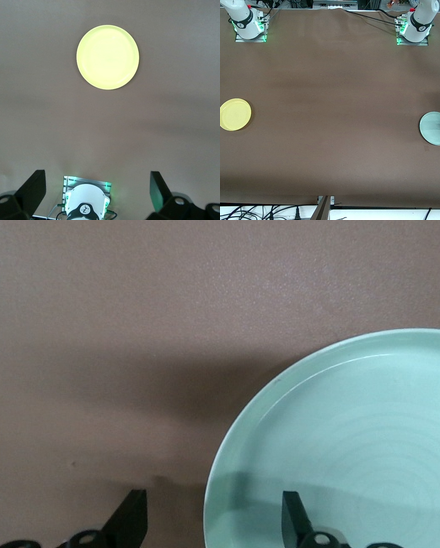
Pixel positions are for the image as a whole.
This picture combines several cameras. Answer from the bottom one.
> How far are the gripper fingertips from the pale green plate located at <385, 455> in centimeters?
Around 8.9 centimetres
